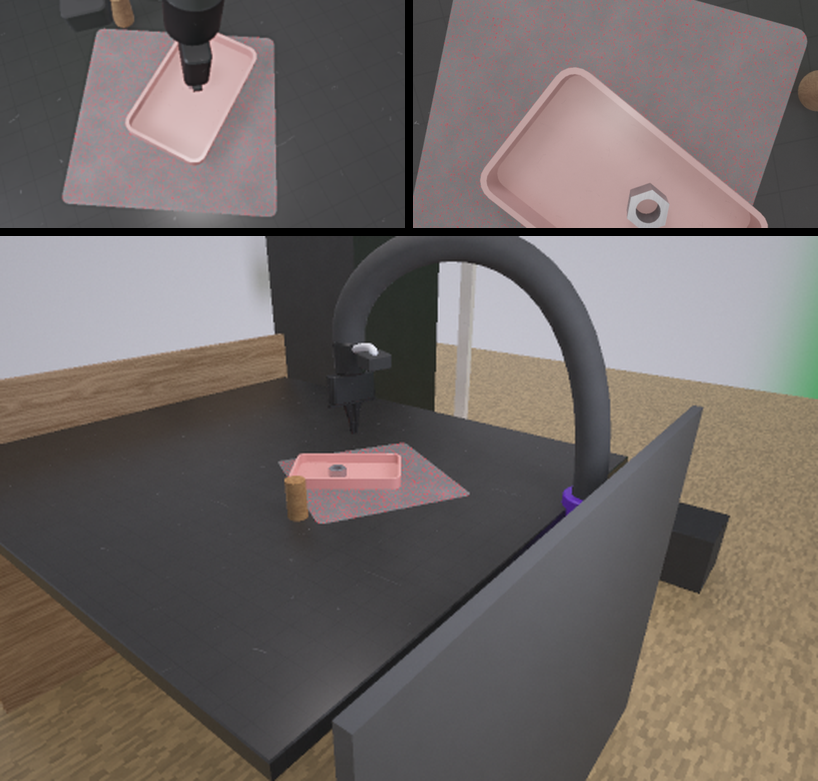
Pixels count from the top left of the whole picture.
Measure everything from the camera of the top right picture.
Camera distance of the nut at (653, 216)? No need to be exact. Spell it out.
two hundred twenty-seven millimetres
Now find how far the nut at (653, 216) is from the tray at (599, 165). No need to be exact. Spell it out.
sixty-three millimetres
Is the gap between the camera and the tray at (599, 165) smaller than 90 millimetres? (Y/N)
N
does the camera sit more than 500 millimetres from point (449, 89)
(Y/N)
N
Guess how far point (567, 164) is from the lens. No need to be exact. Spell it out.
two hundred thirty-four millimetres
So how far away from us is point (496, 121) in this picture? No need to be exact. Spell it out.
two hundred thirty-five millimetres
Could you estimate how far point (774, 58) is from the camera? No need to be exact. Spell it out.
two hundred twenty-four millimetres
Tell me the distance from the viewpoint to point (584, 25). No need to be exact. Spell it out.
two hundred twenty-six millimetres
